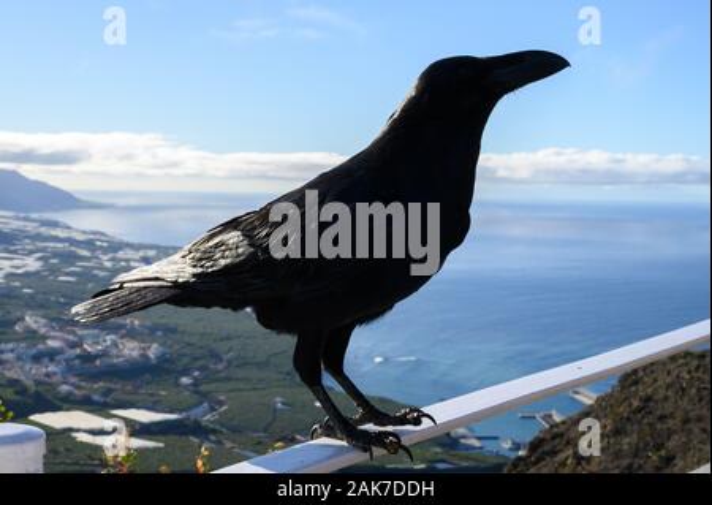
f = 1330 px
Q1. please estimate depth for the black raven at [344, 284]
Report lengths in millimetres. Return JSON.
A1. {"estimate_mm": 1317}

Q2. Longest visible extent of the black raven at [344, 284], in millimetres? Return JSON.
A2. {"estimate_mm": 540}

